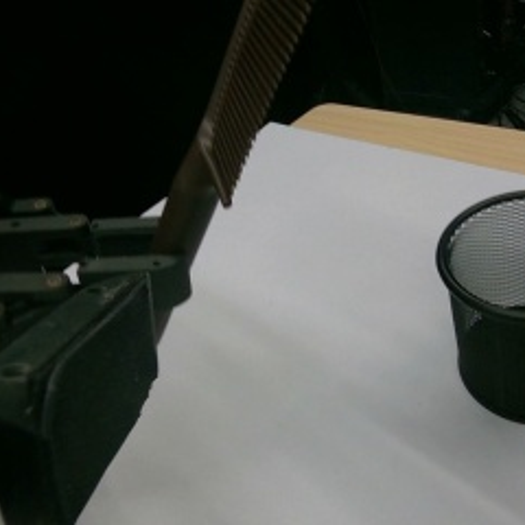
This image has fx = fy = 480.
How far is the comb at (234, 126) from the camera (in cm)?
16.9
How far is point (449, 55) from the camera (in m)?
1.563
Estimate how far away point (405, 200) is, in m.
0.440
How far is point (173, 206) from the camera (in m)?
0.180
